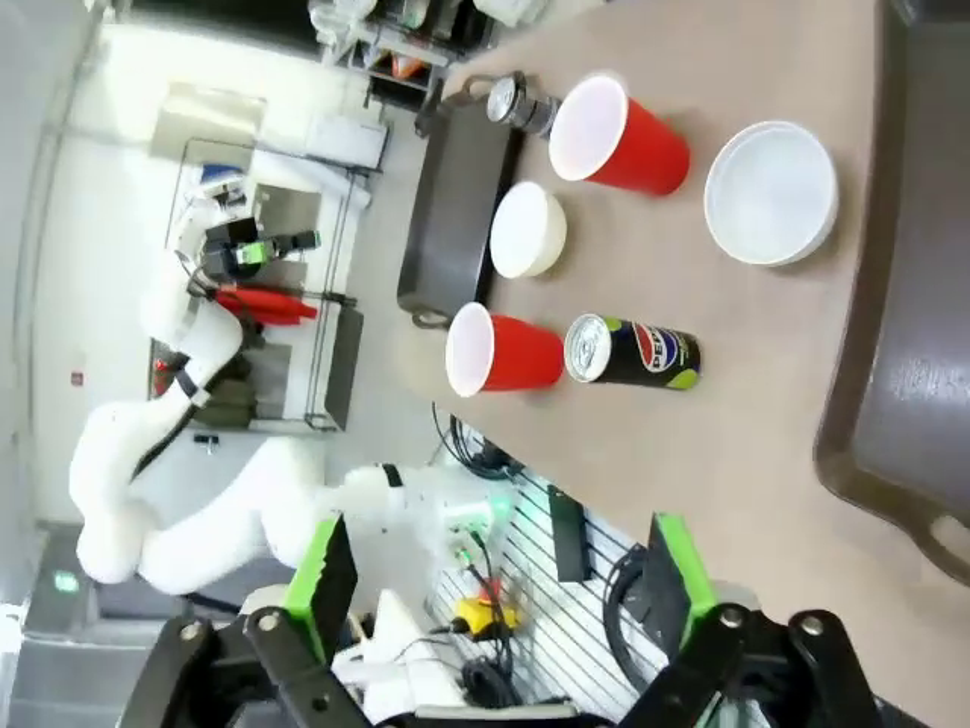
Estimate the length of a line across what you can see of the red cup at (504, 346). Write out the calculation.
Actual size ≈ 7.8 cm
Opposite edges: (504, 316), (504, 390)
Apparent size = 390 - 316 = 74 px
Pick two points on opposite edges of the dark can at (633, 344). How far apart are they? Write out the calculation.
Actual size ≈ 4.5 cm
Opposite edges: (630, 382), (635, 323)
Apparent size = sqrt((635 - 630)^2 + (382 - 323)^2) = 59 px
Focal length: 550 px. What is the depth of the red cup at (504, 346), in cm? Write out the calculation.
Distance = focal length * actual size / apparent size = 550 * 7.8 / 74 = 58.0 cm
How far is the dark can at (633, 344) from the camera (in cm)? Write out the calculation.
Distance = focal length * actual size / apparent size = 550 * 4.5 / 59 = 41.9 cm
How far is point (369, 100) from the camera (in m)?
3.335
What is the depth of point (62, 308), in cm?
270.6
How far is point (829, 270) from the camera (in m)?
0.352
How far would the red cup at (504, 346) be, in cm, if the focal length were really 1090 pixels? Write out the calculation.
Distance = focal length * actual size / apparent size = 1090 * 7.8 / 74 = 114.9 cm
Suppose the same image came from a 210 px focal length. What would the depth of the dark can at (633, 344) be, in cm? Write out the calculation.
Distance = focal length * actual size / apparent size = 210 * 4.5 / 59 = 16.0 cm
